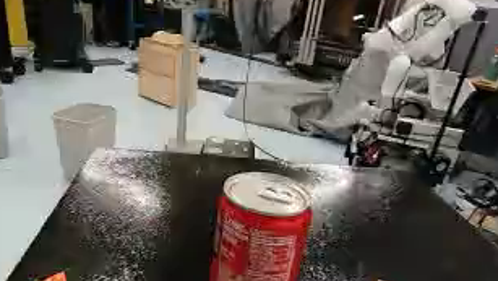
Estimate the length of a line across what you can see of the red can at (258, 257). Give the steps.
True size ≈ 5.4 cm
Opposite edges: (214, 252), (301, 262)
Size in pixels = √((301 − 214)² + (262 − 252)²) = 88 px
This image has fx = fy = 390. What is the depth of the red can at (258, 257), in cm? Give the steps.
Distance from the camera = focal length × true size / size in pixels = 390 × 5.4 / 88 = 23.9 cm
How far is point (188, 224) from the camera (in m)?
0.395
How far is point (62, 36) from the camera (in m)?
4.469
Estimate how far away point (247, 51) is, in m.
7.820
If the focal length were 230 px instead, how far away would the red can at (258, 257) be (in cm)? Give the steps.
Distance from the camera = focal length × true size / size in pixels = 230 × 5.4 / 88 = 14.1 cm
